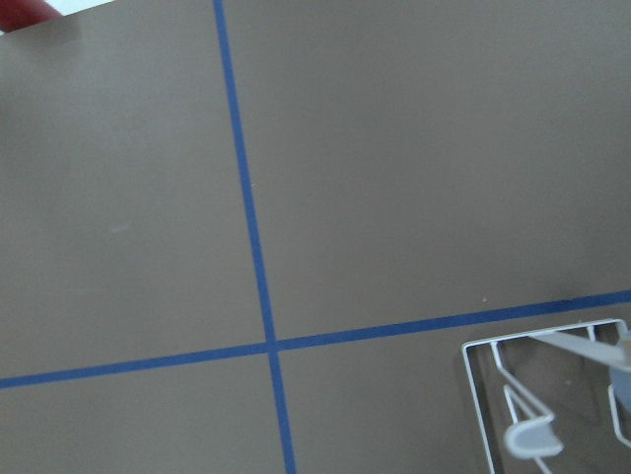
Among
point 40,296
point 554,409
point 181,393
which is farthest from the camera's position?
point 40,296

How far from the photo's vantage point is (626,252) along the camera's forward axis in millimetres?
385

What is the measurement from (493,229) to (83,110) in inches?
16.58

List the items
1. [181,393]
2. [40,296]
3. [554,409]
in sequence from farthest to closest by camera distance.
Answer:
[40,296], [181,393], [554,409]

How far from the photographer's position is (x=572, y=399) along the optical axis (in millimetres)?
383

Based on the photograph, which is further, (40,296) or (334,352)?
(40,296)

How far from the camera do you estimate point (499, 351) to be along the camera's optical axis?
0.395 meters

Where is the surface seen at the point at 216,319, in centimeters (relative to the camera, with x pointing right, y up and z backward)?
(-9.5, -7.7, -43.8)

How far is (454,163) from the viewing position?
0.412 metres

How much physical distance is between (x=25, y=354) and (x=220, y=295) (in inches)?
8.57

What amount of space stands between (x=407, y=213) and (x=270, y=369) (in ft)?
0.630

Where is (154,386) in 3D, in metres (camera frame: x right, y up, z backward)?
(-0.157, -0.143, -0.444)

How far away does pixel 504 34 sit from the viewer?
41.2 cm

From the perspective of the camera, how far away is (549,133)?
401 mm

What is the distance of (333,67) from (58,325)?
0.375m

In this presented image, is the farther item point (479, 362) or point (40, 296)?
point (40, 296)

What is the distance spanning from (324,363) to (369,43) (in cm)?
30.1

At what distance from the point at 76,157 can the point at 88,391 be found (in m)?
0.237

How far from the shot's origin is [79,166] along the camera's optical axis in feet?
1.539

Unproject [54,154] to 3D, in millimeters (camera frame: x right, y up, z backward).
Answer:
(-271, 87, -474)

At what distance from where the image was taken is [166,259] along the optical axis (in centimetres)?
44.9

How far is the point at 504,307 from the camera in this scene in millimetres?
397
